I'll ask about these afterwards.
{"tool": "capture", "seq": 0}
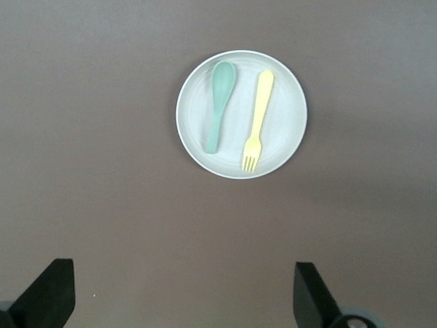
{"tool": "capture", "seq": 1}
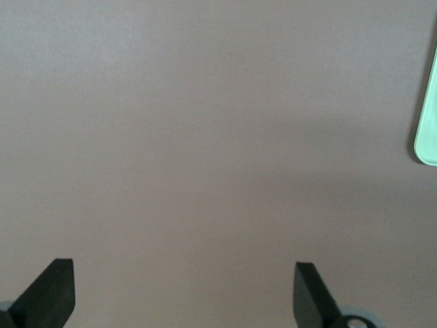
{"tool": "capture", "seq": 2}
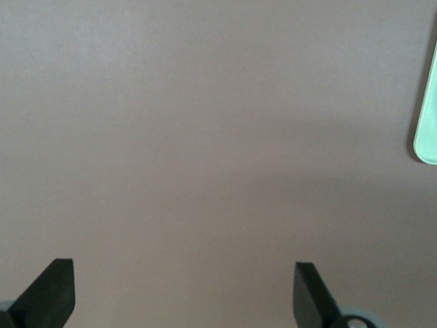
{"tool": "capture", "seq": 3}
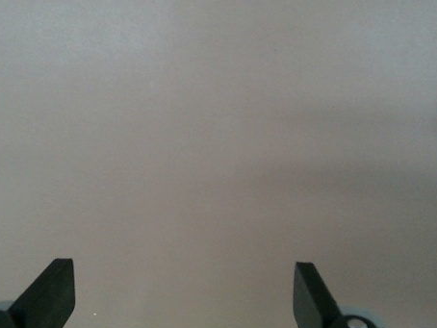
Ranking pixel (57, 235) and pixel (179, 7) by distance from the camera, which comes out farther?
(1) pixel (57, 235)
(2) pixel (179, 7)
1
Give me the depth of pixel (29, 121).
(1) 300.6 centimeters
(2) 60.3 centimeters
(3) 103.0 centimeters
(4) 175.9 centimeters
2
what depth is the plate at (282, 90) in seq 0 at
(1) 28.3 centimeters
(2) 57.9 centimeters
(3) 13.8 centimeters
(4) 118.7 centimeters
2
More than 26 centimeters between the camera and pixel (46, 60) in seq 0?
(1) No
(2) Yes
2
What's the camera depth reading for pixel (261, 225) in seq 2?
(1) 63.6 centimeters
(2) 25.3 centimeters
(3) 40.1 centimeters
1
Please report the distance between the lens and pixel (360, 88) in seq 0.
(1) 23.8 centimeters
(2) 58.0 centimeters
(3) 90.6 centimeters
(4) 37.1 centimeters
2
